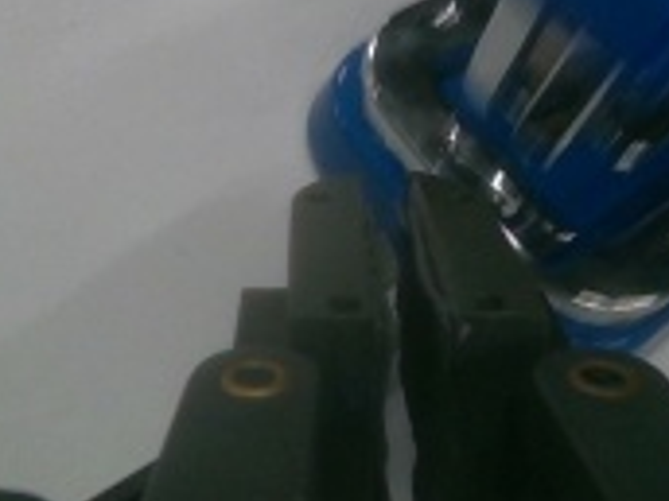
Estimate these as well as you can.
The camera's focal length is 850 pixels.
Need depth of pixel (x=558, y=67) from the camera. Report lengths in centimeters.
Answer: That's 8.6 cm.
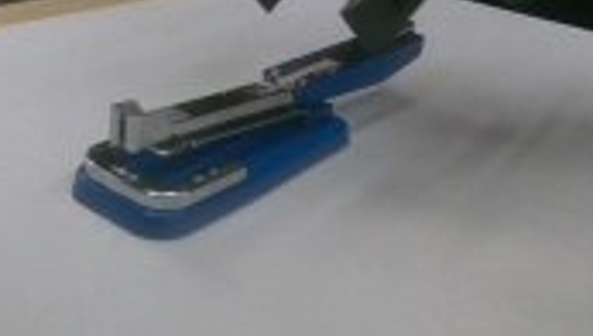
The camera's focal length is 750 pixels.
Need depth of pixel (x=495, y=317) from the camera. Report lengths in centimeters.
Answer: That's 25.9 cm.
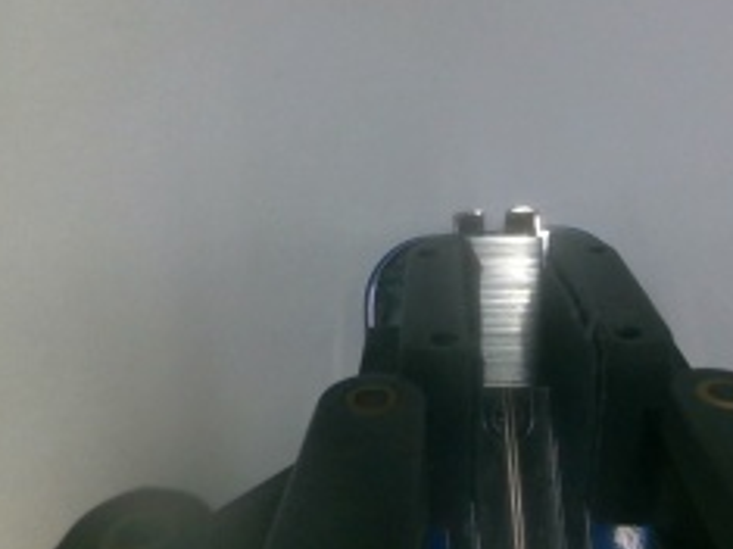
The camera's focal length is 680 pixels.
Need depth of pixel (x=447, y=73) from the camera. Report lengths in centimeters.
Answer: That's 16.7 cm.
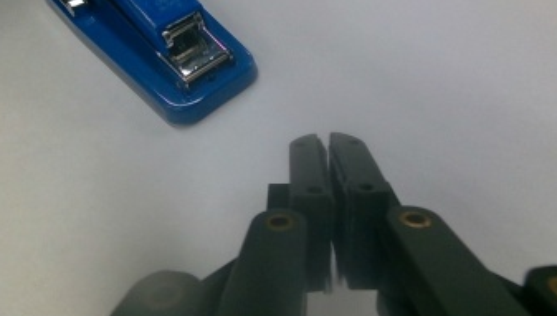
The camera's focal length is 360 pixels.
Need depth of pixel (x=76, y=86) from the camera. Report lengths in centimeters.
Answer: That's 16.9 cm.
